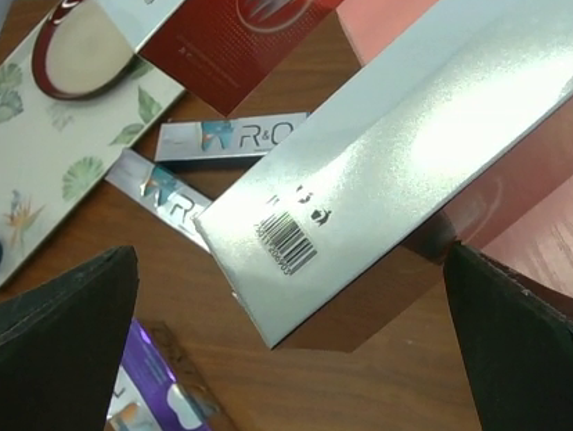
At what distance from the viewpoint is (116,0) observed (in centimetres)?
17.7

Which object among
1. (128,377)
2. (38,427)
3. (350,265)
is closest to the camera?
(38,427)

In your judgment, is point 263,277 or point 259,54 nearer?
point 263,277

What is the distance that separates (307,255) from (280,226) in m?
0.010

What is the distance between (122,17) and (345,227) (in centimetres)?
10.7

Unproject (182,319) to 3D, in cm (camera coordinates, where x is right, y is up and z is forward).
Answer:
(-11.4, -11.3, 60.4)

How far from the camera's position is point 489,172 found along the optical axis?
11.9cm

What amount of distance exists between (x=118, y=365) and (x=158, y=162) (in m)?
0.519

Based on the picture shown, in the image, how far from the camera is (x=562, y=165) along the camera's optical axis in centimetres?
14.2

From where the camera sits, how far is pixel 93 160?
27.96 inches

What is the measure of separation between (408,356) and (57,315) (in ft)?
1.464

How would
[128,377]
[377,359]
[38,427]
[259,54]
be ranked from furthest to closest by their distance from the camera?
[128,377] → [377,359] → [259,54] → [38,427]

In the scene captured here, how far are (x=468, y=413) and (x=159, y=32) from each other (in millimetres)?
429

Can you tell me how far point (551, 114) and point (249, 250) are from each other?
0.244 ft

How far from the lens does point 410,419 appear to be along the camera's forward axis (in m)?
0.491

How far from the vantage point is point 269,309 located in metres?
0.128

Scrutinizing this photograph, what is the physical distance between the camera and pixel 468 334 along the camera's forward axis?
130mm

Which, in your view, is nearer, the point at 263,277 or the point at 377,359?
the point at 263,277

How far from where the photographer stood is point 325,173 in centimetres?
13.1

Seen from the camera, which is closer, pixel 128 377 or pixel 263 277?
pixel 263 277

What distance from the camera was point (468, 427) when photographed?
0.471 meters

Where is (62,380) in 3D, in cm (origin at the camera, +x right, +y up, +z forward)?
(-4.2, -3.1, 10.4)

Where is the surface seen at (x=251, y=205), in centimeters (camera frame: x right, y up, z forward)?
(-0.9, 0.3, 13.6)
